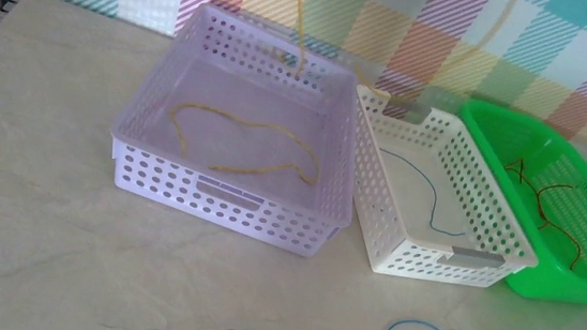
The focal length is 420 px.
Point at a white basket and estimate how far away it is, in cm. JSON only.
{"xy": [392, 194], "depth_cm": 49.5}
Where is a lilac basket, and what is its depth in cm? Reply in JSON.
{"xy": [230, 63], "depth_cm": 66.1}
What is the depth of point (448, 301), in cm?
54.3
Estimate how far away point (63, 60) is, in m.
0.543
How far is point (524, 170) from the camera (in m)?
0.825
